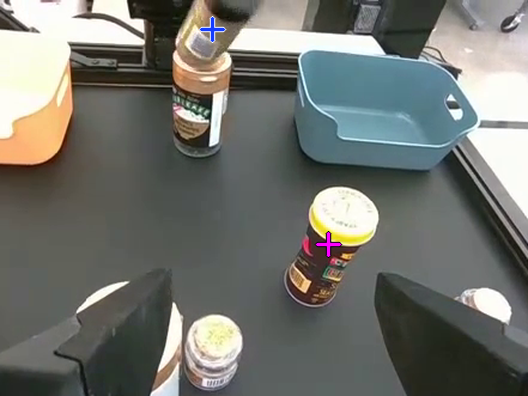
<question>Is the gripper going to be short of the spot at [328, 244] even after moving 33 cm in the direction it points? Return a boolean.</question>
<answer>false</answer>
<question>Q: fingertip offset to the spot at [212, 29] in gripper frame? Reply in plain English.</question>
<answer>Estimate: 3.5 cm to the left, 8.9 cm up and 26.3 cm forward.</answer>
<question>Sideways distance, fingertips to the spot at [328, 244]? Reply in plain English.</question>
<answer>5.3 cm to the right, approximately.</answer>
